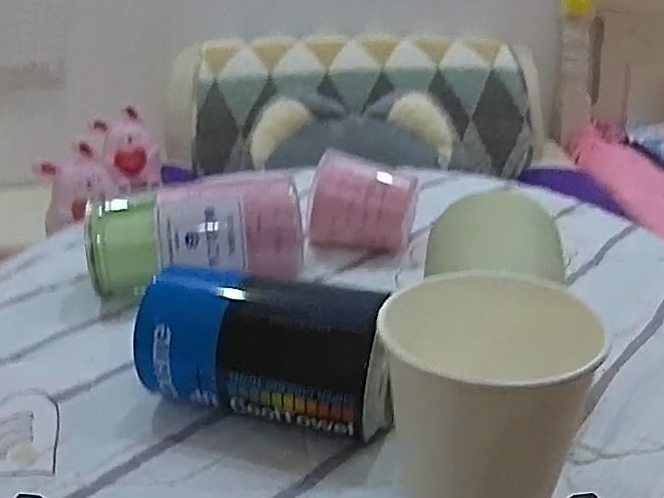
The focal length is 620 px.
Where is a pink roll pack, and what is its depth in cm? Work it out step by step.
Pixel: (362, 203)
Endpoints: (355, 254), (367, 162)
Span in the image = √((367 - 355)² + (254 - 162)²) = 93 px
True span ≈ 6.4 cm
Depth = focal length · true span / span in the image = 620 · 6.4 / 93 = 42.7 cm
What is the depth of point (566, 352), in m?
0.194
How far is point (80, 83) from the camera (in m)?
1.333
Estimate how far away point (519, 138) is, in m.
1.094
